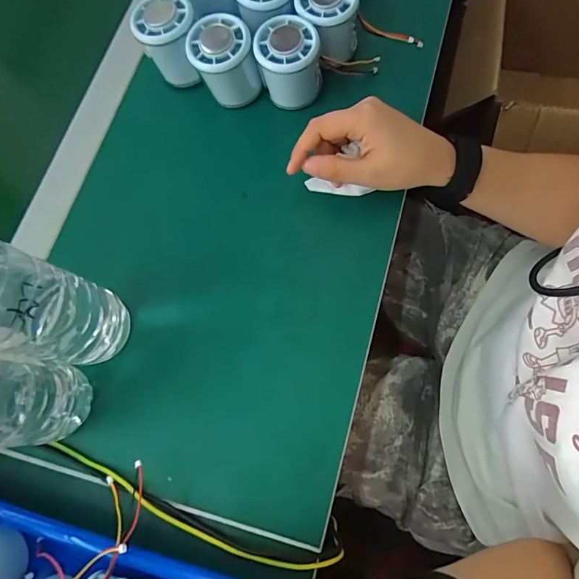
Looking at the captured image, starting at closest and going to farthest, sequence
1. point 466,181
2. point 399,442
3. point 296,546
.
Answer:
point 296,546
point 466,181
point 399,442

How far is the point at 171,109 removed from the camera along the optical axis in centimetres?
43.0

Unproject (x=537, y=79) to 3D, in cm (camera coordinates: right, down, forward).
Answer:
(39.7, -33.7, 62.9)

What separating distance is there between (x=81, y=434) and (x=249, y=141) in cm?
29.9

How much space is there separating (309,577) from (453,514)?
0.213 m

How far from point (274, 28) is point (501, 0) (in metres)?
0.358

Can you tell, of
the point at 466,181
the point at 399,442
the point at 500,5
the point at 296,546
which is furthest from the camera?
the point at 500,5

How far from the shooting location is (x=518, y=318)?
0.396 m

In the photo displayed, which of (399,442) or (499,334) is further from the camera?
(399,442)

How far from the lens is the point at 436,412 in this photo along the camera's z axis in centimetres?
45.2

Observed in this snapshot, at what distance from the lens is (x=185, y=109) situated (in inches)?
16.95

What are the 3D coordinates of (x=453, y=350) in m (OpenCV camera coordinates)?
(0.185, 0.068, 0.451)

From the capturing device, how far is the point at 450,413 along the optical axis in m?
0.432

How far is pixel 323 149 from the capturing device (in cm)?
34.0

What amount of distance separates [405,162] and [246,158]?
0.169 meters

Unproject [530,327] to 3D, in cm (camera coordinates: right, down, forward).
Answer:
(21.5, 3.4, 35.2)

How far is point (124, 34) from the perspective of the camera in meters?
0.463

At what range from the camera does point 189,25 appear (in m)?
0.374

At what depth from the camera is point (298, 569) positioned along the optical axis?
296mm

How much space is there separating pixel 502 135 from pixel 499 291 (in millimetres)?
191

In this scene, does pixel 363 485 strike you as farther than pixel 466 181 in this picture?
Yes

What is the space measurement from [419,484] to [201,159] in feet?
1.342

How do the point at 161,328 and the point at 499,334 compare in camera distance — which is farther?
the point at 499,334
